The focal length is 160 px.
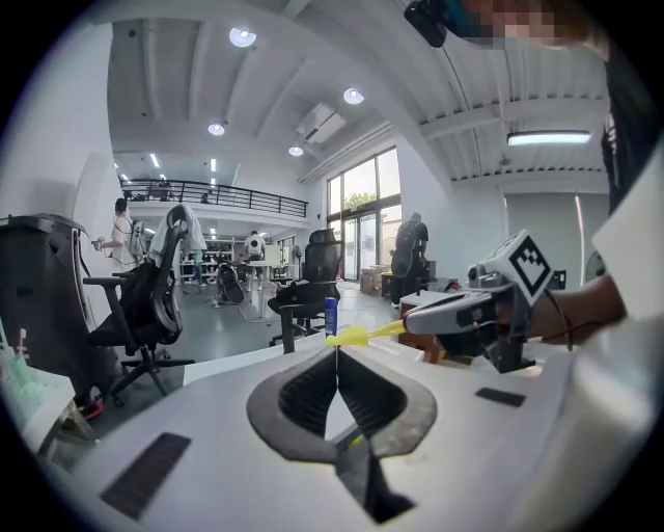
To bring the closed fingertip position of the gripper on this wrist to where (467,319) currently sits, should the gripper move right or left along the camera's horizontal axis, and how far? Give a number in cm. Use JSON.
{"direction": "right", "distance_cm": 13.1}

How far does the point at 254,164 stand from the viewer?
15.760 ft

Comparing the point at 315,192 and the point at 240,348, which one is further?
the point at 315,192

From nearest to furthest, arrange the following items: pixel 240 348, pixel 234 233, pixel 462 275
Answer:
pixel 240 348, pixel 462 275, pixel 234 233

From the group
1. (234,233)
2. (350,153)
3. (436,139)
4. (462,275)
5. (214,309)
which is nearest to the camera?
(436,139)

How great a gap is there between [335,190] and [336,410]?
20.556 feet

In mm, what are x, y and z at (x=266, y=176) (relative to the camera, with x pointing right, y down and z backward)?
(-2649, -3502, -5276)

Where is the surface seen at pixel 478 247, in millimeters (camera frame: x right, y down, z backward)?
(2906, -370, -2458)

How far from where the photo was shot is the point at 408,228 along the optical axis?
2.350m

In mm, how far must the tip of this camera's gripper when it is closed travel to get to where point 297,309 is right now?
1159

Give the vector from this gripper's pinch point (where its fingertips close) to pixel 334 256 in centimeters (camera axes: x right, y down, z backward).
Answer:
(-0.6, -15.3, -142.0)

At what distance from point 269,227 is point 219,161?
3.108m

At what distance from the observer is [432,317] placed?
148mm

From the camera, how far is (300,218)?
651.6 cm

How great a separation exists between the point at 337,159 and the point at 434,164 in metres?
3.826

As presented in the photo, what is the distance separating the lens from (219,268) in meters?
2.691

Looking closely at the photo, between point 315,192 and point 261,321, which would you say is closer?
point 261,321

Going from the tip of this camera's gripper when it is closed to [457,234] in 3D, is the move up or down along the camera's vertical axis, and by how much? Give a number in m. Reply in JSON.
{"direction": "up", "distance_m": 0.727}

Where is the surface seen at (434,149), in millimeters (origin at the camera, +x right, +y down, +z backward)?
(1452, -1706, -1715)

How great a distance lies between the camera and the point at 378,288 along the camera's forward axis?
3732mm

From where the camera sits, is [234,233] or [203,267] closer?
[203,267]

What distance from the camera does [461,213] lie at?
265.7cm

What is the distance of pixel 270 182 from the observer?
546.3cm

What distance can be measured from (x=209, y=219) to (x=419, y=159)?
674.7 centimetres

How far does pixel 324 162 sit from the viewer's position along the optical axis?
5013 millimetres

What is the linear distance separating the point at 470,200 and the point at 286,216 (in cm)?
607.7

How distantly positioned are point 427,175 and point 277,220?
5.352 meters
